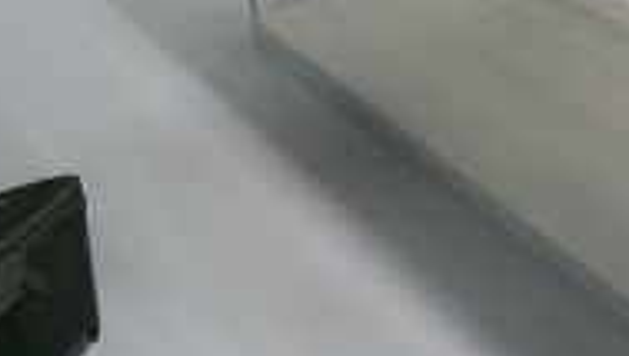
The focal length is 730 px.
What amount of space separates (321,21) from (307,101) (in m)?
0.05

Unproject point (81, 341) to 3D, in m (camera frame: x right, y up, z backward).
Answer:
(-0.026, -0.018, -0.084)

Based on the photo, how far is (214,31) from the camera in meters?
0.40

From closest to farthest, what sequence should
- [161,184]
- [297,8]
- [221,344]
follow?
[221,344] → [161,184] → [297,8]

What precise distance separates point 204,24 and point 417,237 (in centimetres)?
18.9

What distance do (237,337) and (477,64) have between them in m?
0.17

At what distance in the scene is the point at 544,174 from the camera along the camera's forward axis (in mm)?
292

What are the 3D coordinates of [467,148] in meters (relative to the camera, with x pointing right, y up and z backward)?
(0.066, 0.013, -0.306)

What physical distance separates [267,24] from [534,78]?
0.14 m

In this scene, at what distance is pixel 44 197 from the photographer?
7.9 centimetres

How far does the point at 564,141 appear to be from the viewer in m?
0.30

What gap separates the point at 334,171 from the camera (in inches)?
12.78

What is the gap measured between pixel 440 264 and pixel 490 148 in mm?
57

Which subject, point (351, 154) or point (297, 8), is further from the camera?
point (297, 8)

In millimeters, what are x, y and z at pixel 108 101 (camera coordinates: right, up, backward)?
(-102, 39, -373)

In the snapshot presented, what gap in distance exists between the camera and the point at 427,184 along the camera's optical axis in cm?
31.4

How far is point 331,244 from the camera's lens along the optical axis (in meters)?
0.30

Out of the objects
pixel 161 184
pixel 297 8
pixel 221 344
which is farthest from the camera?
pixel 297 8

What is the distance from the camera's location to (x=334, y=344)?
26.8 cm

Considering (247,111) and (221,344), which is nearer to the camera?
(221,344)

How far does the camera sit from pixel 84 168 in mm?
343

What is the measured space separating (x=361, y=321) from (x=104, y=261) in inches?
4.31
